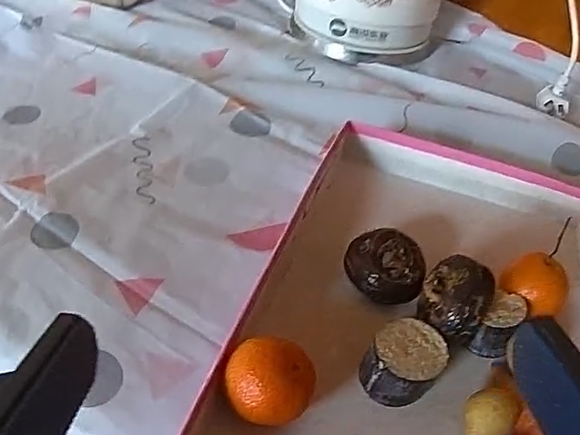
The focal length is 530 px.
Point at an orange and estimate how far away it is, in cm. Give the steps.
Position in the image: (270, 379)
Endpoints: (223, 370), (313, 393)
Span in the image = √((313 - 223)² + (393 - 370)²) = 93 px
Physical span ≈ 3.6 cm
Distance from the camera = focal length · physical span / span in the image = 530 · 3.6 / 93 = 20.5 cm
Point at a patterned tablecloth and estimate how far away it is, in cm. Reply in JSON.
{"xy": [30, 116], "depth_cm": 37.2}
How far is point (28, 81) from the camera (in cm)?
41.3
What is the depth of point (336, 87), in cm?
44.3
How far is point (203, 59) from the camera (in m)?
0.471
